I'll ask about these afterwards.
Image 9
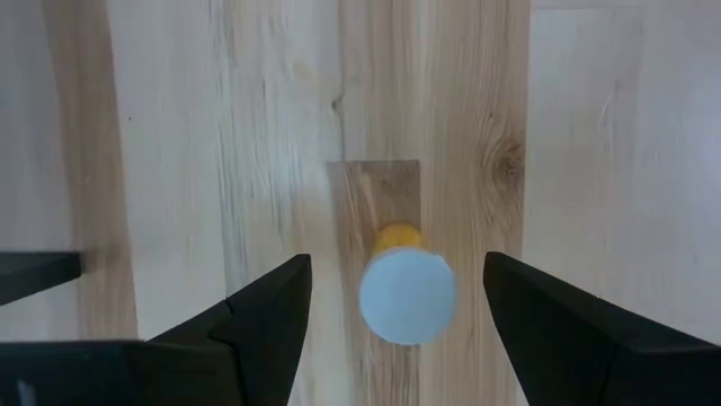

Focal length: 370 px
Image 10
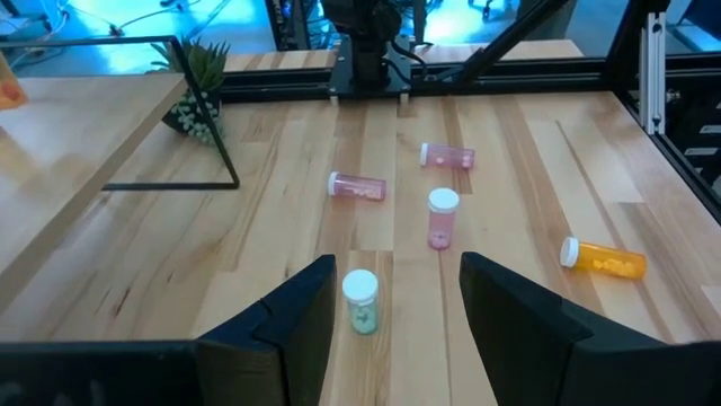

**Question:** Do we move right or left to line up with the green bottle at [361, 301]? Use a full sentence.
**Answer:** Horizontally, the green bottle at [361, 301] is offset from the gripper to the left.

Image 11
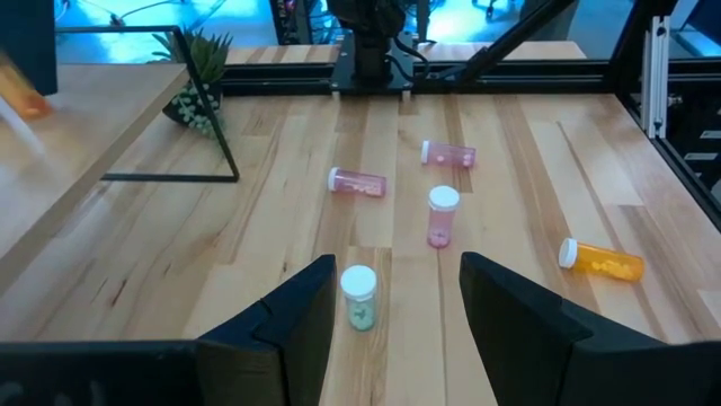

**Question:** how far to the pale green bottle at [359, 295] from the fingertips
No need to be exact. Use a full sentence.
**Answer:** The separation between the fingertips and the pale green bottle at [359, 295] measures 0.16 meters.

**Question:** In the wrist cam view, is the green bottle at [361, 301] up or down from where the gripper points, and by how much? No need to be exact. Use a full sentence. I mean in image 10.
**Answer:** In the gripper frame, the vertical correction needed to align with the green bottle at [361, 301] is 0.10 meters down.

